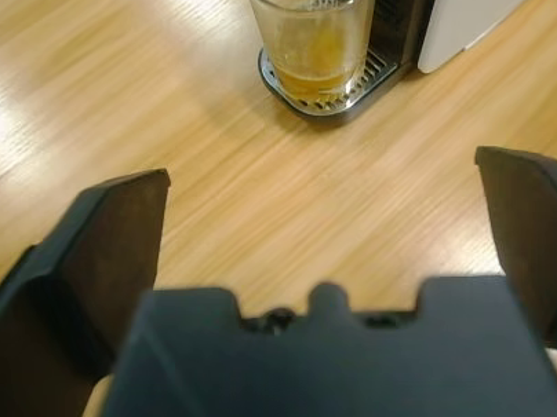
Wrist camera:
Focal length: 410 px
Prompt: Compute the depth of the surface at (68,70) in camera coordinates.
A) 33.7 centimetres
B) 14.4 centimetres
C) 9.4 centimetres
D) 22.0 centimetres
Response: A

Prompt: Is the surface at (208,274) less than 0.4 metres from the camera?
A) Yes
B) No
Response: A

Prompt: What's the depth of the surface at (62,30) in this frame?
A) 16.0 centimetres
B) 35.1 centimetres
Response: B

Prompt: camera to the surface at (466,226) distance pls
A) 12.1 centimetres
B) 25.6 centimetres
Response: B

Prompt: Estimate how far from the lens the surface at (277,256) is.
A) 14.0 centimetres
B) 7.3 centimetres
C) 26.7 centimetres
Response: C

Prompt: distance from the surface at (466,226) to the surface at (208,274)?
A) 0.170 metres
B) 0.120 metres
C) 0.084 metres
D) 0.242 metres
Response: A

